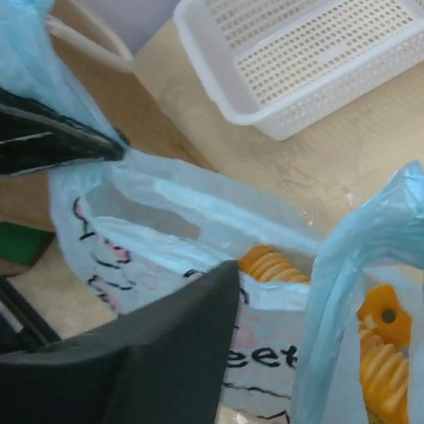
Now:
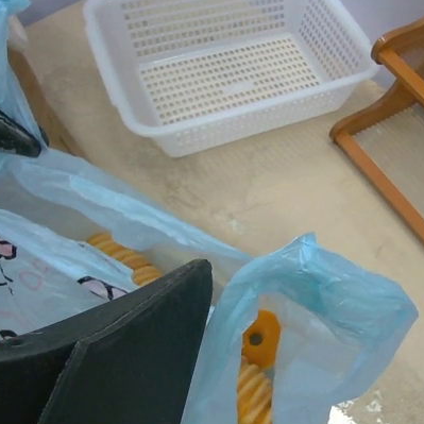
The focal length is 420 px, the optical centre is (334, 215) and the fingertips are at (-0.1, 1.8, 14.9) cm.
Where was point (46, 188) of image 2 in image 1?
[137, 193]
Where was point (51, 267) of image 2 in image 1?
[160, 265]
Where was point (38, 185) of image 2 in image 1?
[131, 190]
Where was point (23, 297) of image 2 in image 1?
[147, 297]
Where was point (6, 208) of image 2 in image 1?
[112, 215]
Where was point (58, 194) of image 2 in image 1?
[150, 198]
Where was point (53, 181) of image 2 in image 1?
[140, 185]
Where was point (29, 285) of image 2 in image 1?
[148, 286]
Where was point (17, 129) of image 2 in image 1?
[96, 135]
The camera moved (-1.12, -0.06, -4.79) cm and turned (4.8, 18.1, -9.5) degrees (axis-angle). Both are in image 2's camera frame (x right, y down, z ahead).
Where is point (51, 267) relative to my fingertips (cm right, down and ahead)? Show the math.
Same point in image 1: (160, 265)
Lens distortion: small
Without the rotation = (160, 265) rotated by (-4.8, -18.1, 9.5) degrees = (-41, 267)
Shift in x = -41 - 51 = -92 px
Pixels from centre = -41 - 334 = -375 px
Depth = (focal length × move right - pixels from centre × move ahead) / shift = (420 × (-1.12) - (-375) × (-4.79)) / (-92) = (-470.4 - 1796.25) / (-92) = -2266.65 / (-92) = 24.6 cm
Right of the camera ≈ -16.8 cm
Down from the camera ≈ 3.1 cm
Offset = (right, down, depth) - fingertips = (-16.8, 3.1, 24.6) - (-0.1, 1.8, 14.9) = (-16.7, 1.3, 9.7) cm
Between the fingers? no
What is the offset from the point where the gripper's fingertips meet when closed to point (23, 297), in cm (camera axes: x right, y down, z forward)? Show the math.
Same point in image 1: (147, 297)
Lens distortion: small
Without the rotation = (147, 297) rotated by (-4.8, -18.1, 9.5) degrees = (-70, 305)
Shift in x = -70 - 23 = -93 px
Pixels from centre = -70 - 334 = -404 px
Depth = (focal length × move right - pixels from centre × move ahead) / shift = (420 × (-1.12) - (-404) × (-4.79)) / (-93) = (-470.4 - 1935.16) / (-93) = -2405.56 / (-93) = 25.9 cm
Right of the camera ≈ -19.5 cm
Down from the camera ≈ 5.1 cm
Offset = (right, down, depth) - fingertips = (-19.5, 5.1, 25.9) - (-0.1, 1.8, 14.9) = (-19.4, 3.3, 11.0) cm
Between the fingers? no
